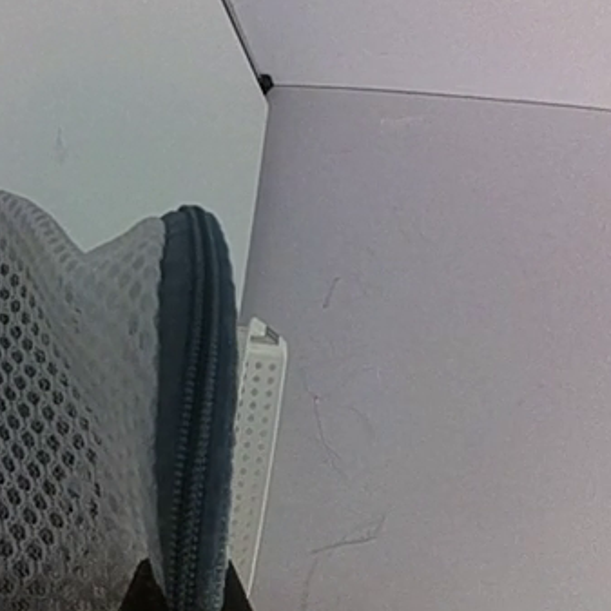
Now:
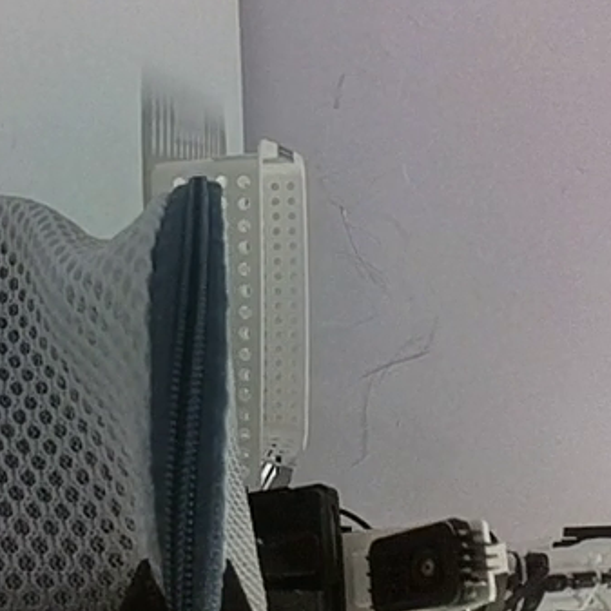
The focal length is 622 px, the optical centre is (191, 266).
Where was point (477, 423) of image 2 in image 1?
[413, 609]
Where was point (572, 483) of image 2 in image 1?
out of view
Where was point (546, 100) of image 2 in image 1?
[516, 320]
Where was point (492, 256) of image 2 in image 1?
[447, 457]
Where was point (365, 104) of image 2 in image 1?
[352, 306]
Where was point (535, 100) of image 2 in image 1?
[506, 319]
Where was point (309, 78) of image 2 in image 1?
[306, 276]
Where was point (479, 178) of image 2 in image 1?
[445, 385]
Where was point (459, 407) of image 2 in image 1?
[398, 592]
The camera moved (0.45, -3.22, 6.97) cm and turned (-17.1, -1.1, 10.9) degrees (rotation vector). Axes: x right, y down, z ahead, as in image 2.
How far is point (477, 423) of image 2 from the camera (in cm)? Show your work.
In image 1: (413, 609)
Lens distortion: too large to triangulate
Depth by eye: about 69.9 cm
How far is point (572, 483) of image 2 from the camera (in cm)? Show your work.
In image 1: out of view, so can't triangulate
Depth by eye: about 66.6 cm
